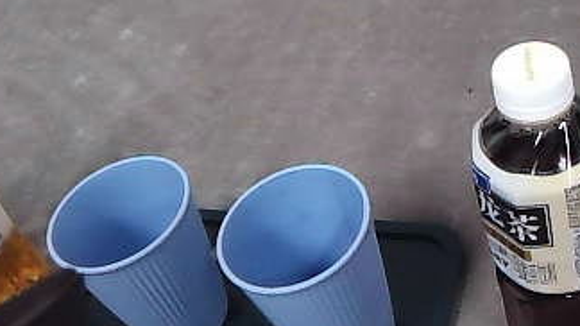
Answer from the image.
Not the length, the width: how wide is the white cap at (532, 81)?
About 3.0 cm.
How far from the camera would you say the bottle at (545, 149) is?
About 31.7 cm.
